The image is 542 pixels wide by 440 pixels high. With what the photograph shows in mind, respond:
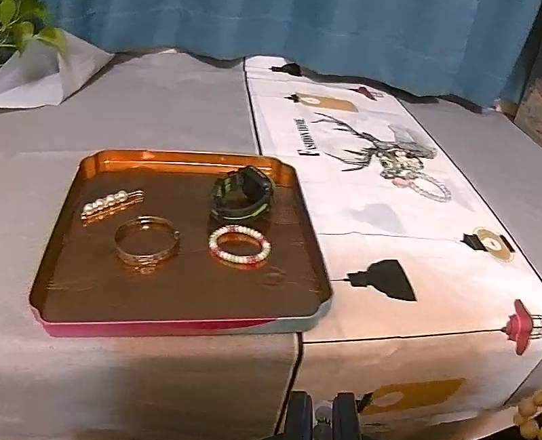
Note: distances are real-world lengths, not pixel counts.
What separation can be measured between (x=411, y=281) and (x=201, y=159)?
0.920ft

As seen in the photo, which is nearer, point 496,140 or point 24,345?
point 24,345

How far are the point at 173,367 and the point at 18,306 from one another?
147mm

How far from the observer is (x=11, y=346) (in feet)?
0.906

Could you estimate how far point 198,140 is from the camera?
560 mm

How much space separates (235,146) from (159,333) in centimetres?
31.8

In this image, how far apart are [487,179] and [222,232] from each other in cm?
46.4

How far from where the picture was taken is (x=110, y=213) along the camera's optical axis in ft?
1.349

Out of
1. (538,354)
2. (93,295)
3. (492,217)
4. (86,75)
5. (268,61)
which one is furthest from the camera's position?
(268,61)

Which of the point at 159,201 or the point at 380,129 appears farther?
the point at 380,129

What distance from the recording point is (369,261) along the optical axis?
16.03 inches

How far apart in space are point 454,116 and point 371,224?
1.797 feet

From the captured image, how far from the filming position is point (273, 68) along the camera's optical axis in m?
0.871

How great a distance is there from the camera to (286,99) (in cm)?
73.0

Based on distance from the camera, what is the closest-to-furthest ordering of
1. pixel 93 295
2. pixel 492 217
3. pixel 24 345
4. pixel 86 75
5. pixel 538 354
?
pixel 24 345, pixel 93 295, pixel 538 354, pixel 492 217, pixel 86 75

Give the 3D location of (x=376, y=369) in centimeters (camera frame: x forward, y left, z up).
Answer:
(34.6, -9.3, -13.2)

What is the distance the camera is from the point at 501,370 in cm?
39.3

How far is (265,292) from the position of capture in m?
0.355

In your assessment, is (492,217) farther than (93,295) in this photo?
Yes

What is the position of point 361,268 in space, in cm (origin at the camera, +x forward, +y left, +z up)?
(39.7, -8.7, -4.7)

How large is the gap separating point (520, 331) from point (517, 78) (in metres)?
0.815

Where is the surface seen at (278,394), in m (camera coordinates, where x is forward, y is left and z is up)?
(0.349, -0.005, -0.155)

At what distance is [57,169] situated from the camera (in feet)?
1.535
